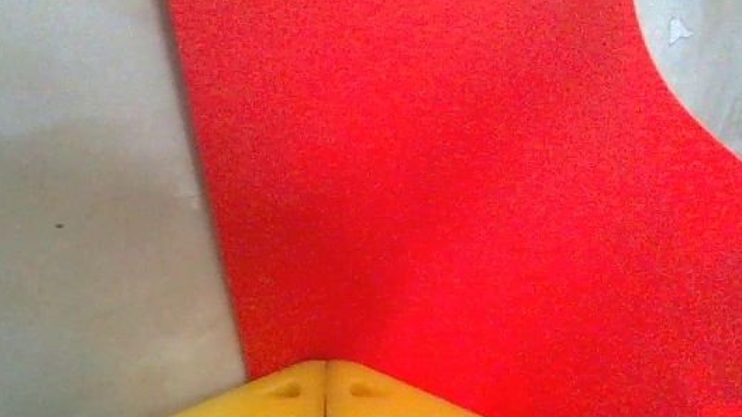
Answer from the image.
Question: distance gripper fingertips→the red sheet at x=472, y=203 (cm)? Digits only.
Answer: 4.1

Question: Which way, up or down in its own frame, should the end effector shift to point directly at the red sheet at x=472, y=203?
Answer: up

